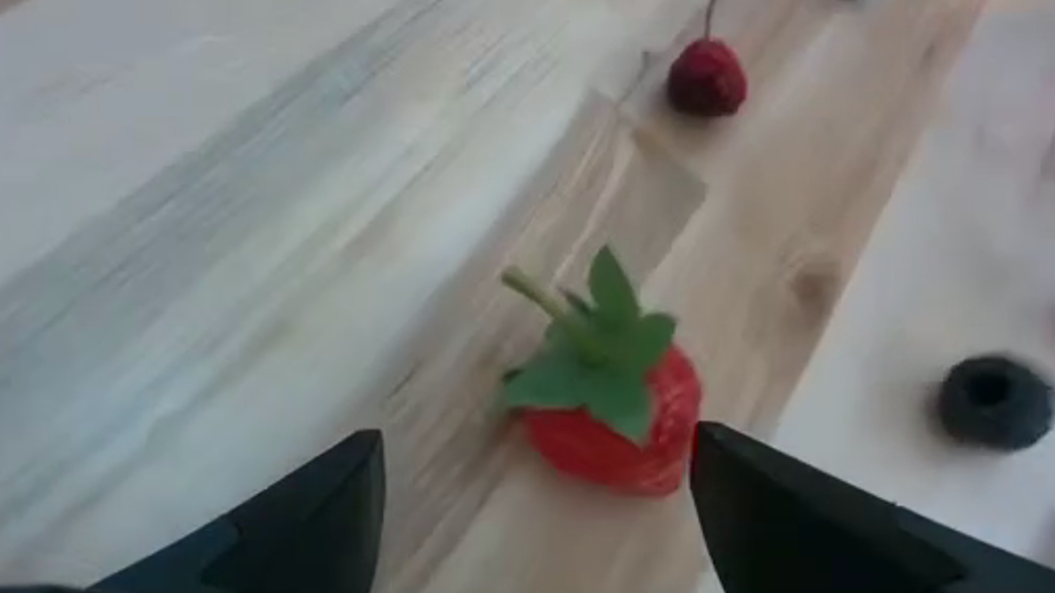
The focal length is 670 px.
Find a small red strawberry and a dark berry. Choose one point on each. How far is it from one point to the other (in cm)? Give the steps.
Small red strawberry: at (602, 392), depth: about 11.6 cm
Dark berry: at (993, 401), depth: about 16.3 cm
Offset in the image plane: about 10.6 cm
Depth offset = 16.3 - 11.6 = 4.7 cm
Straight-line distance = sqrt(offset in the image plane^2 + depth offset^2) = sqrt(10.6^2 + 4.7^2) = 11.6 cm
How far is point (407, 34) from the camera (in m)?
0.16
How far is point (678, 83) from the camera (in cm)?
17.1
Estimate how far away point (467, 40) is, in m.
0.16
